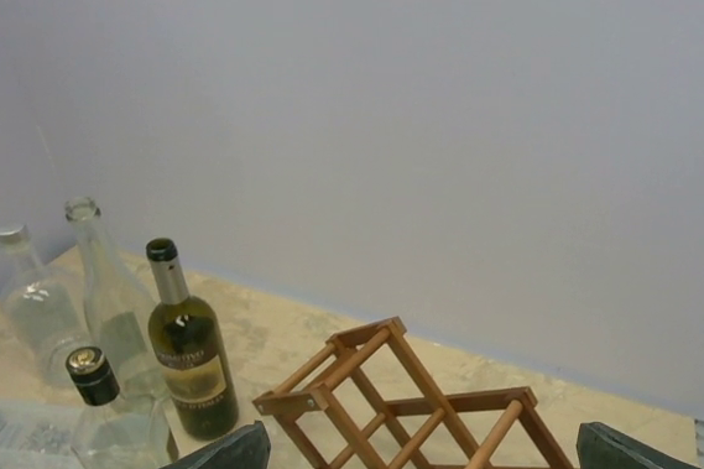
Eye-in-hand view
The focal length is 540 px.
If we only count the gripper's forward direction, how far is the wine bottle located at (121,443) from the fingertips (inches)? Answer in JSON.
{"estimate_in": 7.5}

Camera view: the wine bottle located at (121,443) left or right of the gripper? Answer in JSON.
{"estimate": "left"}

